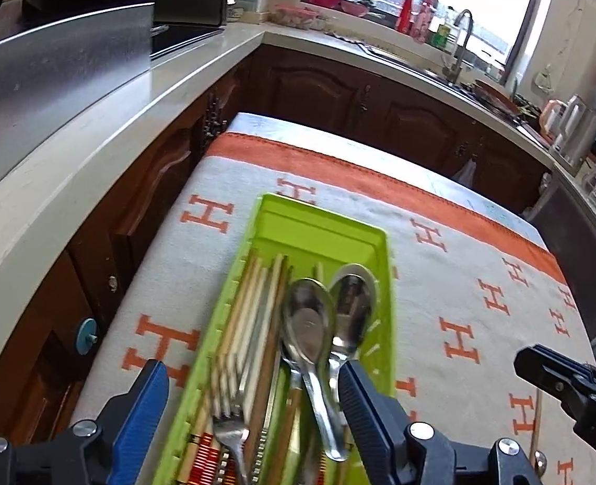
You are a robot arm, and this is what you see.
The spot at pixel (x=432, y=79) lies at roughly 90 centimetres from the camera.
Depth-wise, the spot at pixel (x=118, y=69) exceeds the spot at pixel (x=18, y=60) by 13 centimetres.
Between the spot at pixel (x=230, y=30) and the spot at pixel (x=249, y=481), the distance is 86 centimetres.
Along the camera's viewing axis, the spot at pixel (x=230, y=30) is 67 centimetres out.
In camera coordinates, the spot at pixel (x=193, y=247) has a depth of 27 centimetres.
